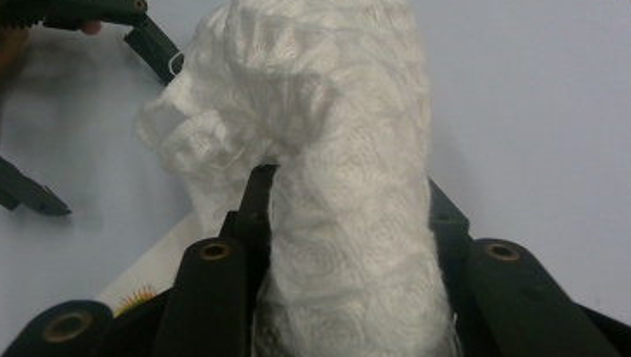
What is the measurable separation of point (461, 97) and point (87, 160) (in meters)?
0.23

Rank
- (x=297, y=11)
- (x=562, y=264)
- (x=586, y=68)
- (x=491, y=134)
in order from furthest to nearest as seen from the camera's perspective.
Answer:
1. (x=586, y=68)
2. (x=491, y=134)
3. (x=562, y=264)
4. (x=297, y=11)

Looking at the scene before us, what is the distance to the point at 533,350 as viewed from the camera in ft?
0.17

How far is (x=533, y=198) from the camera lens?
0.701 feet

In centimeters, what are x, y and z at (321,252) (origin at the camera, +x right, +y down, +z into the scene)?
(0.1, 1.2, 6.5)

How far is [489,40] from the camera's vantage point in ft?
0.89

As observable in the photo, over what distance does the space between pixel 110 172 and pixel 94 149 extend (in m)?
0.02

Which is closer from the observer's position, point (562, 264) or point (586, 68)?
point (562, 264)

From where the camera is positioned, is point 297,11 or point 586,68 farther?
point 586,68

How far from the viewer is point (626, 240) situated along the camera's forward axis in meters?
0.21

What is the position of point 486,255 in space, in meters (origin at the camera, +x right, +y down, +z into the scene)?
(0.031, 0.014, 0.071)

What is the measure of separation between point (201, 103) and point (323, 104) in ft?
0.18

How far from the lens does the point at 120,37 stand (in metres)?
0.24

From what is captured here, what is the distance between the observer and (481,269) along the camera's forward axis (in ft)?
0.22

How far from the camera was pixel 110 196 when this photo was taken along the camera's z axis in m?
0.19

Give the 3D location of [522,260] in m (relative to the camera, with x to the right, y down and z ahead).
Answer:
(0.037, 0.015, 0.070)

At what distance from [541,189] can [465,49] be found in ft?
0.37

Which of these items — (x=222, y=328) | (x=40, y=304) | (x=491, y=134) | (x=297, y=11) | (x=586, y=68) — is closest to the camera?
(x=222, y=328)

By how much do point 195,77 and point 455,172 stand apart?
0.514 feet

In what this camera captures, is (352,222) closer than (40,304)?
Yes

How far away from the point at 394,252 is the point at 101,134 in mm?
199

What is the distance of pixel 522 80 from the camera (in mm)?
257

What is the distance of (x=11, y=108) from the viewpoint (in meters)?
0.21
